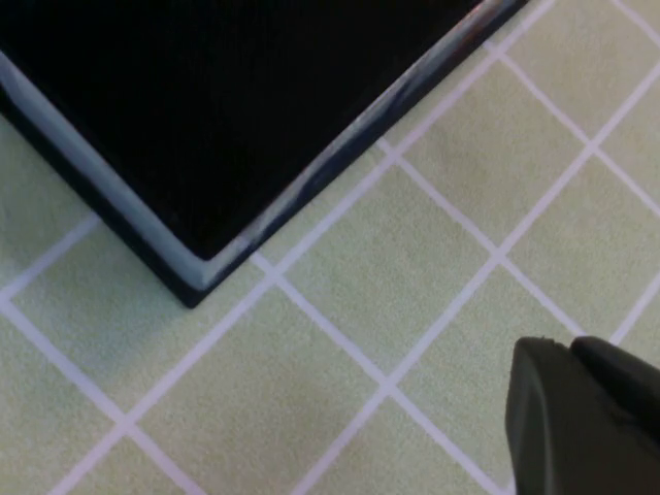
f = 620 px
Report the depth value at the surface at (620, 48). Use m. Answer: about 0.196 m
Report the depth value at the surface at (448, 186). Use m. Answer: about 0.173 m
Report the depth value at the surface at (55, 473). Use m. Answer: about 0.136 m
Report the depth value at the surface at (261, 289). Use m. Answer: about 0.155 m
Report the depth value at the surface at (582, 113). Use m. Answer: about 0.188 m
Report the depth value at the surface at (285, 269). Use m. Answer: about 0.158 m
